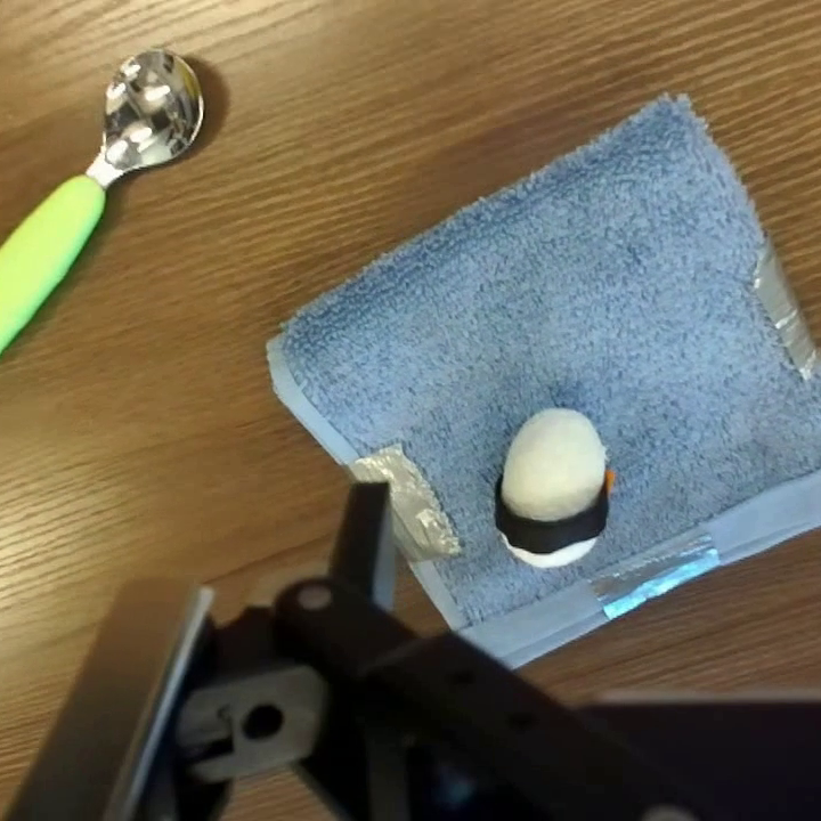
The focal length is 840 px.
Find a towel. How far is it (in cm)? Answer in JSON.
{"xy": [570, 300], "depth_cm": 28.1}
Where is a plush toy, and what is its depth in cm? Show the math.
Position in the image: (554, 480)
Opposite edges: (544, 567), (562, 410)
Size in the image = sqrt((562 - 544)^2 + (567 - 410)^2) = 158 px
True size ≈ 5.6 cm
Distance from the camera = focal length * true size / size in the image = 840 * 5.6 / 158 = 29.8 cm
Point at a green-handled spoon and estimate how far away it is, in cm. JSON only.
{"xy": [154, 95], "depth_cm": 27.0}
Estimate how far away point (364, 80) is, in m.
0.28
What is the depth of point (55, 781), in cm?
7.9
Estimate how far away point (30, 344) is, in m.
0.32
